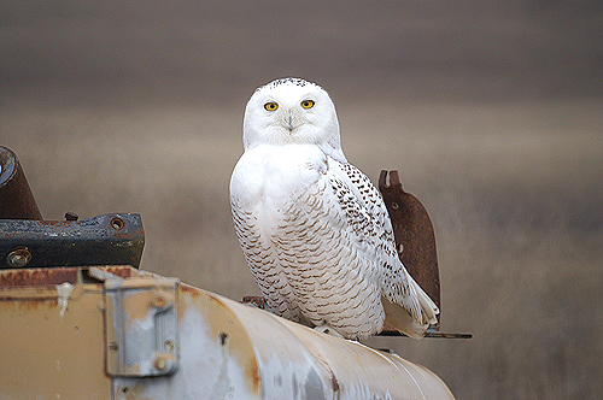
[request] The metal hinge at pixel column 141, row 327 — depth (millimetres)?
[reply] About 1868 mm.
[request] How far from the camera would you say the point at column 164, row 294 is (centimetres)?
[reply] About 188.2 cm.
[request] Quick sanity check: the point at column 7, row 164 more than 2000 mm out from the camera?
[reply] Yep.
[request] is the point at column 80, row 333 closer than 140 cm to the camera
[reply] Nope.
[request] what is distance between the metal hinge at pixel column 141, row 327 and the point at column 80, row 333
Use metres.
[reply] About 0.115 m.
